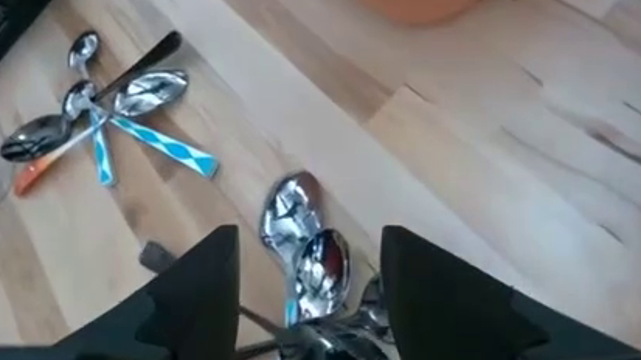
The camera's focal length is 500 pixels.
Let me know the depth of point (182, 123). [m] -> 0.383
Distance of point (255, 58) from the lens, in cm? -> 37.4
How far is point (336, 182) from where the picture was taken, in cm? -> 32.1
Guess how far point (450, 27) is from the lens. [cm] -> 32.1
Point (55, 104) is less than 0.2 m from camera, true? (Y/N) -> N
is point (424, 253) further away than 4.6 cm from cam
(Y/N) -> Y
